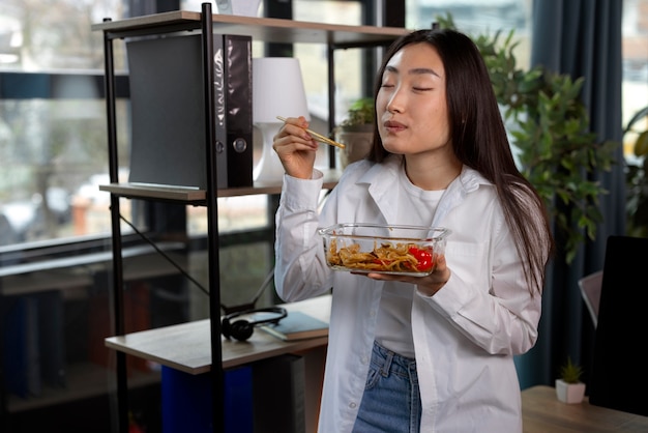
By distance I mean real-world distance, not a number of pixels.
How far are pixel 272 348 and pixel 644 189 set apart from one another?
6.98 ft

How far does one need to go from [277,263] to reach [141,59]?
669 mm

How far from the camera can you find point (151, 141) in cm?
209

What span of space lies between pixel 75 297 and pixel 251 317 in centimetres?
62

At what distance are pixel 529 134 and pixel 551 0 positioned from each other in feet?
1.92

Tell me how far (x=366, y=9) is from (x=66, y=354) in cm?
155

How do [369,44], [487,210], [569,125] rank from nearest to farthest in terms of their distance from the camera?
[487,210] → [369,44] → [569,125]

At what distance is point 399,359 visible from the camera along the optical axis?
164 centimetres

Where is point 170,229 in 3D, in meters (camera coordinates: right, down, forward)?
(-0.47, 0.04, 2.87)

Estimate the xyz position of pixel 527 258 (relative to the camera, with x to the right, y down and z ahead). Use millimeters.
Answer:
(350, 72, 1608)

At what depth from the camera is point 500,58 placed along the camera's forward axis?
3.14 metres

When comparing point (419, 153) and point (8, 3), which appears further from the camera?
point (8, 3)

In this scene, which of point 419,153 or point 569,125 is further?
point 569,125

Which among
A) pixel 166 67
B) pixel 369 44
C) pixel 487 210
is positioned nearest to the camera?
pixel 487 210

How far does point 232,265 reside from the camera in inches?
119

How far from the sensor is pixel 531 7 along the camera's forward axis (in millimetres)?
3746

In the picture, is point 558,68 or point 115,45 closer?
point 115,45

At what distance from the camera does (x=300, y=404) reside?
215cm

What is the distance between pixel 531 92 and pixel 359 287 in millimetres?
1805

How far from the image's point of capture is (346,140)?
2303 mm

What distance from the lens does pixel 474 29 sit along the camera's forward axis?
140 inches

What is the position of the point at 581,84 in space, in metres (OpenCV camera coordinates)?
(0.93, -0.48, 3.38)

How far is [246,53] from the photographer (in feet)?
6.54
